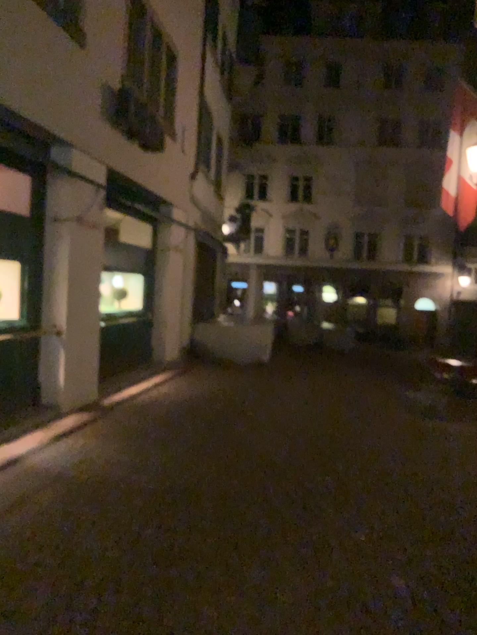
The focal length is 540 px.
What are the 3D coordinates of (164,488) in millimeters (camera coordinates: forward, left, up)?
(4277, 586, -1421)

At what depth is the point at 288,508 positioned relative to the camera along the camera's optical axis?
4.05m

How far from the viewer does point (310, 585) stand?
9.89 ft

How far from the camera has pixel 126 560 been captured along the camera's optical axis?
10.3ft

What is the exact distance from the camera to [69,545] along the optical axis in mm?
3256

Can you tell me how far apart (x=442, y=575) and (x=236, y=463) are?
213 centimetres

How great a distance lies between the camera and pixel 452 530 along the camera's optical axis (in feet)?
12.9

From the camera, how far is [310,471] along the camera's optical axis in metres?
4.88

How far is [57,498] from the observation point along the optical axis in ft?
12.8

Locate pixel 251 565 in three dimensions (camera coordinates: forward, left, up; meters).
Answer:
(3.18, -0.08, -1.51)

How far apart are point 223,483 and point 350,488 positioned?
1.08 metres

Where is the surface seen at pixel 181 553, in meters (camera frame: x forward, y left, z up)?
(3.27, 0.34, -1.48)

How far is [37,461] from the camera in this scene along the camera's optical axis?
4.59 m

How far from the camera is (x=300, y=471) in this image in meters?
4.86
